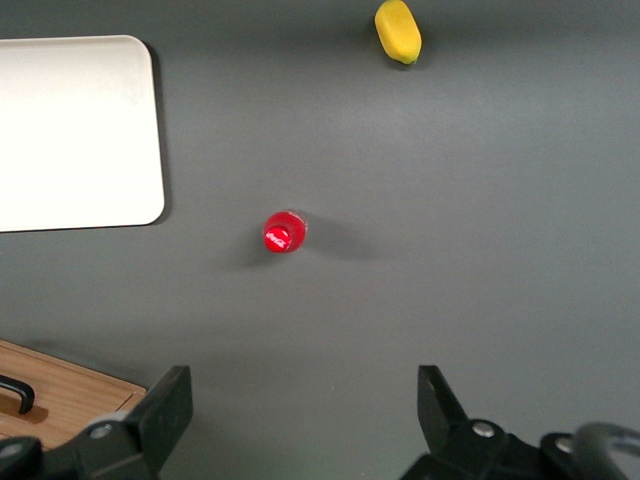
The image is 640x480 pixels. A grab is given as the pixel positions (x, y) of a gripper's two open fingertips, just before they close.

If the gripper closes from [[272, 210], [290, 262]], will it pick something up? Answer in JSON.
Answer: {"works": true}

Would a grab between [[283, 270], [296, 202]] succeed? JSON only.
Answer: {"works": true}

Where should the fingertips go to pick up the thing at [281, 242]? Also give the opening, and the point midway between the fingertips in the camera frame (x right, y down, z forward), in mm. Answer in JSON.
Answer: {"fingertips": [[262, 216], [301, 249]], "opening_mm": 57, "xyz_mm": [-47, -8, 433]}

